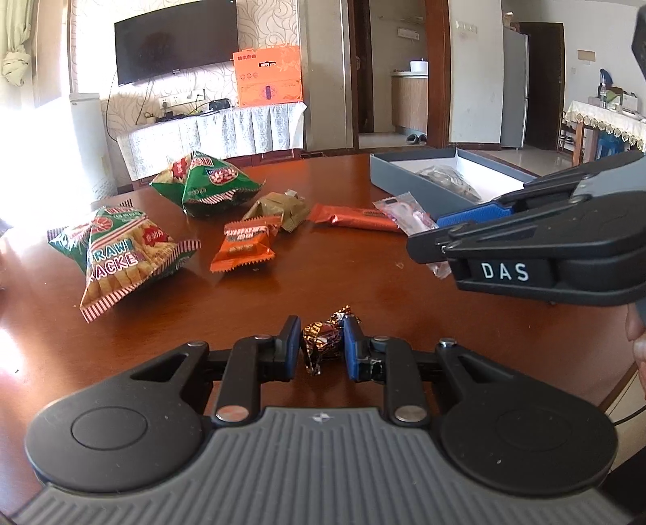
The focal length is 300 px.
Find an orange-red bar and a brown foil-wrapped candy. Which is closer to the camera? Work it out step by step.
Orange-red bar: at (351, 215), depth ≈ 29.9 cm
Brown foil-wrapped candy: at (318, 351), depth ≈ 13.8 cm
Depths: 13.8 < 29.9
Closer: brown foil-wrapped candy
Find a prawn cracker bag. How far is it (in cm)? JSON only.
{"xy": [120, 254], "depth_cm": 19.6}
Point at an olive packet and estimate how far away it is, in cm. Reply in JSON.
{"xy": [279, 210], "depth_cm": 29.2}
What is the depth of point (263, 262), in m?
0.26
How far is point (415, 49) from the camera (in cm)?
323.4
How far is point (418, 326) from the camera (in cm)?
18.1
